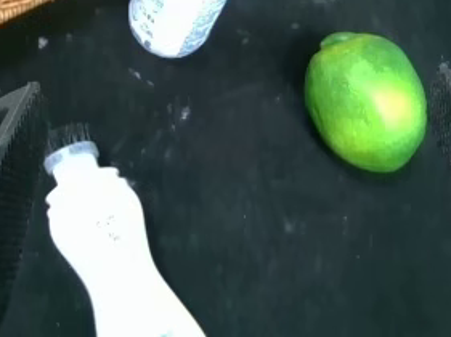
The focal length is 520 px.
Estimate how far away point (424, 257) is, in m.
0.305
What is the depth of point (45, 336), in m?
0.237
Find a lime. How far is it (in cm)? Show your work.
Position in the image: (363, 87)
Edge pixels: (365, 34), (365, 169)
Apparent size = 169 - 34 = 135 px
True size: about 7.5 cm
Depth = focal length * true size / apparent size = 520 * 7.5 / 135 = 28.9 cm
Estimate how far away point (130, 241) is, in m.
0.233
